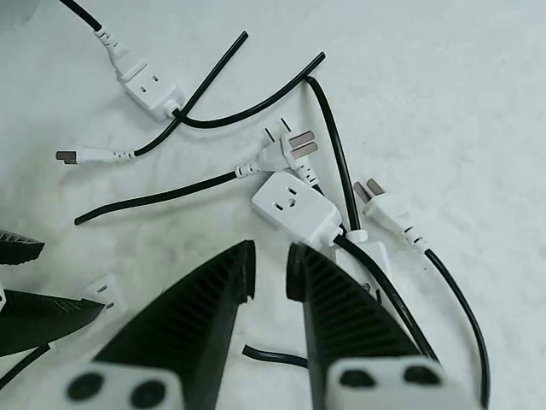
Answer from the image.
(1) Tell me: the white socket block at (x=290, y=206) or the point at (x=335, y=49), which is nearer the camera?
Solution: white socket block at (x=290, y=206)
(2) how far away is the white plug at (x=285, y=145) from the camera in this shot
(in inches) Just the number.
Solution: 9.3
(3) Depth check: is the two-prong plug at (x=384, y=206) in front of the point at (x=90, y=178) from the camera's point of view?
Solution: Yes.
(4) How far is the white plug at (x=285, y=145) to the white socket block at (x=290, y=206)? (in inches) Just the number.
Solution: 1.5
(5) Give the depth of the point at (x=515, y=86) relative to the camera. (in inches) Just the number.
Solution: 9.4
(6) Compare the depth of the point at (x=159, y=194) and the point at (x=24, y=108). Which is farther?
Solution: point at (x=24, y=108)
(7) Estimate depth: the point at (x=138, y=225). (in inches) Just the number.
Solution: 10.6
(8) Is the point at (x=85, y=157) in excess of 20 in from the lens?
Solution: No.
